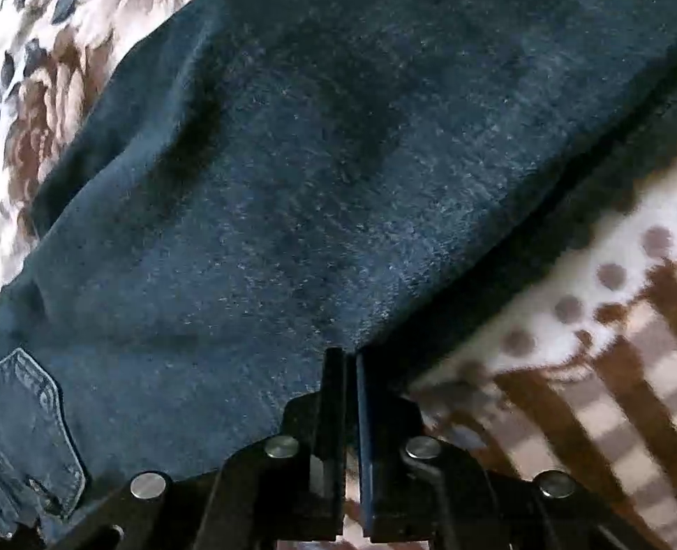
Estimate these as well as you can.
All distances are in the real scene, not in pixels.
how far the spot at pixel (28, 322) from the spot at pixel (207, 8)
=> The 3D distance between the spot at pixel (28, 322) and the spot at pixel (207, 8) comes to 247 mm.
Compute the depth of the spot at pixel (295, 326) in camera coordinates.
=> The camera's distance to the spot at pixel (295, 326) comes out to 152 mm.
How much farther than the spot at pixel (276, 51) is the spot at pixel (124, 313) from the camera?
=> The spot at pixel (124, 313) is more remote from the camera than the spot at pixel (276, 51) by 60 mm.
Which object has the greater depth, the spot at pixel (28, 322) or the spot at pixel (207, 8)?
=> When the spot at pixel (28, 322) and the spot at pixel (207, 8) are compared by camera distance, the farther is the spot at pixel (28, 322).
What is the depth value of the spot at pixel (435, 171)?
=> The image puts the spot at pixel (435, 171) at a depth of 124 mm.
